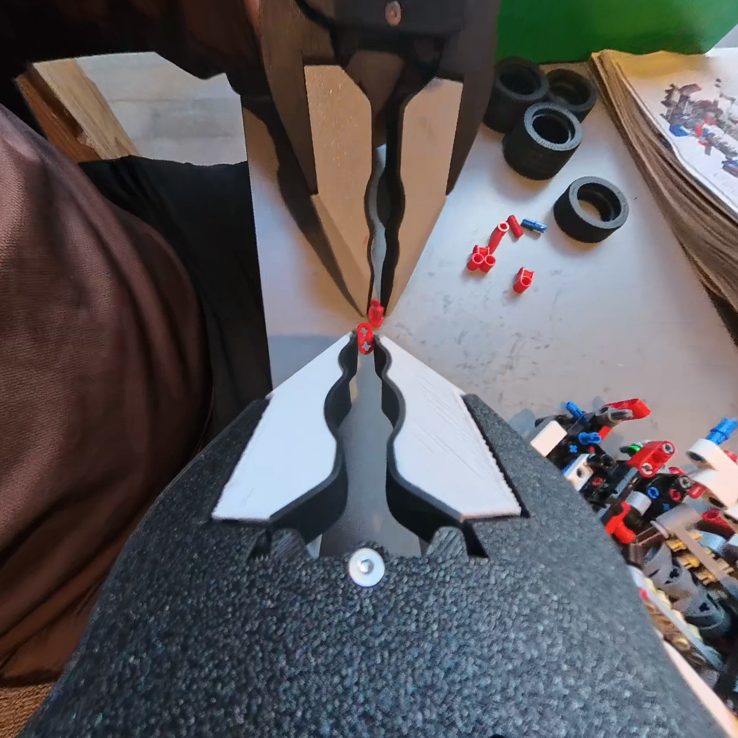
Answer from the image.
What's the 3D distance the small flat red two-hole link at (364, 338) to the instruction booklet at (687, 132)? 11.4 inches
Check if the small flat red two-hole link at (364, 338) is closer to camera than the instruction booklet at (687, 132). yes
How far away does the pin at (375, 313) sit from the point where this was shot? 6.7 inches
